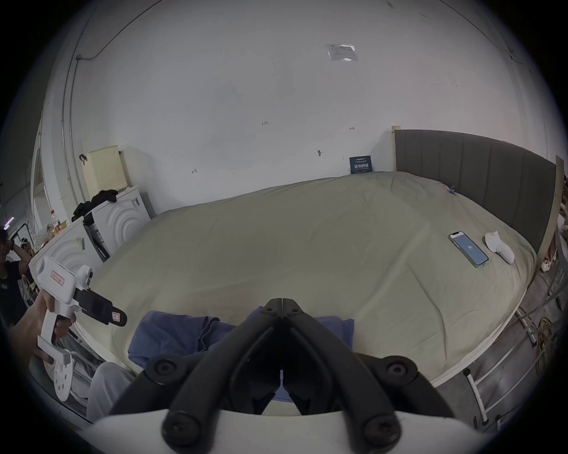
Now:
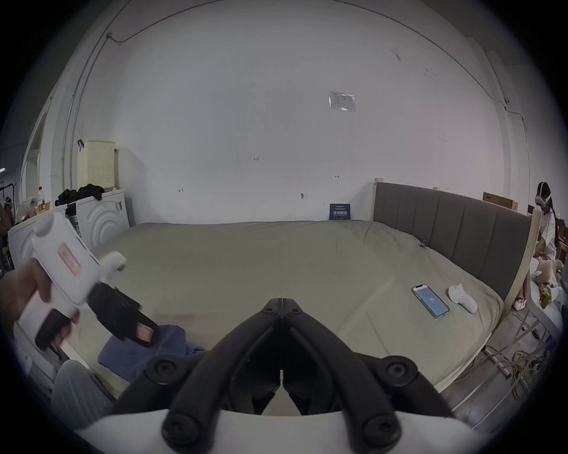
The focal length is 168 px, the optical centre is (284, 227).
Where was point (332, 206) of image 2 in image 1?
[352, 159]
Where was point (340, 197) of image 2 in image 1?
[359, 149]
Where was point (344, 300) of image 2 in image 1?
[381, 251]
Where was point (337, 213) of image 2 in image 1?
[358, 166]
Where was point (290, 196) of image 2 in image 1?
[306, 156]
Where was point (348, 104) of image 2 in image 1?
[349, 54]
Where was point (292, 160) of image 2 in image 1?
[302, 117]
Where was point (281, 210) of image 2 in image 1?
[299, 171]
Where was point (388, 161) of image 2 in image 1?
[402, 108]
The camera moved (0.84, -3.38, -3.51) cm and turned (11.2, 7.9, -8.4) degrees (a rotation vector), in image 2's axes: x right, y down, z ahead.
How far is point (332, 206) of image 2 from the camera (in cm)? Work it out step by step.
Match in image 1: (352, 159)
Lens distortion: too large to triangulate
Depth ≈ 128.1 cm
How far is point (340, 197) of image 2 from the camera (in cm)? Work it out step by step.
Match in image 1: (359, 149)
Lens distortion: too large to triangulate
Depth ≈ 126.5 cm
